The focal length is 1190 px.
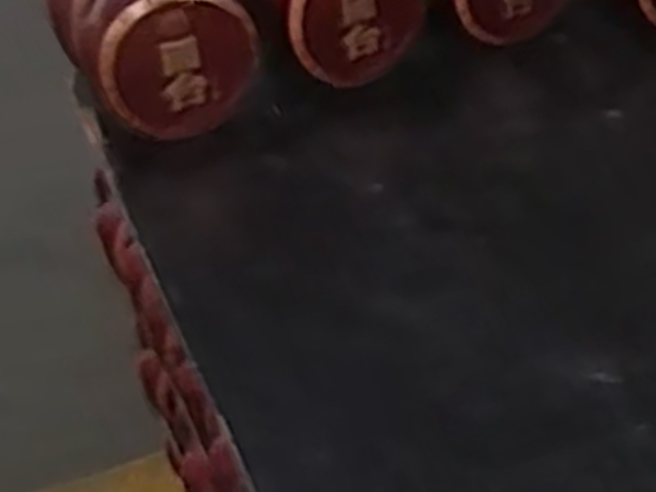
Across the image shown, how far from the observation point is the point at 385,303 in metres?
0.81

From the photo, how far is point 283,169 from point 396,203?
129mm

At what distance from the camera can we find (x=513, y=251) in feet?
2.70

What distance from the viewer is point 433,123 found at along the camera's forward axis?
3.279 feet

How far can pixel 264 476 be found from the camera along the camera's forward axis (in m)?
0.69

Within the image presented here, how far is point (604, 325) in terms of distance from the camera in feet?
2.43

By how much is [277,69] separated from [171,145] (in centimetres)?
11.1

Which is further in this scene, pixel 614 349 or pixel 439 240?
pixel 439 240

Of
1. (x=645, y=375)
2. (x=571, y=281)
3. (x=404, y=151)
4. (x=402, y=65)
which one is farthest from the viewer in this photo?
(x=402, y=65)

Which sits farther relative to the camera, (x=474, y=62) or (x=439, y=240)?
(x=474, y=62)

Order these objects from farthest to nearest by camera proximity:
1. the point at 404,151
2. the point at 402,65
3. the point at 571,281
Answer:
the point at 402,65 > the point at 404,151 > the point at 571,281

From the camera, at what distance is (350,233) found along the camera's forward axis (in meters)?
0.88

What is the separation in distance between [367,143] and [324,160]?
0.129 feet

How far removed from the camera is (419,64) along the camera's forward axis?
3.508 feet

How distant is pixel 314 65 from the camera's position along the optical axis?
103.8 cm

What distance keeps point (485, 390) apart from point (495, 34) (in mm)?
476

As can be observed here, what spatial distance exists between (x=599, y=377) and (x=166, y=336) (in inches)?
14.65

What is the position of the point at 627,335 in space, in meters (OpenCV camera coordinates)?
(0.186, 0.055, 0.729)

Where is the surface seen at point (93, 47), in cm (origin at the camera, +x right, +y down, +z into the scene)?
(-19.0, -16.1, 100.8)

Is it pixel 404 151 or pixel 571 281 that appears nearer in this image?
pixel 571 281

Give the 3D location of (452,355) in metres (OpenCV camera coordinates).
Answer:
(0.079, 0.069, 0.750)

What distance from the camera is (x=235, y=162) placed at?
38.89 inches

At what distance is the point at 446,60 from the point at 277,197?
0.24 m
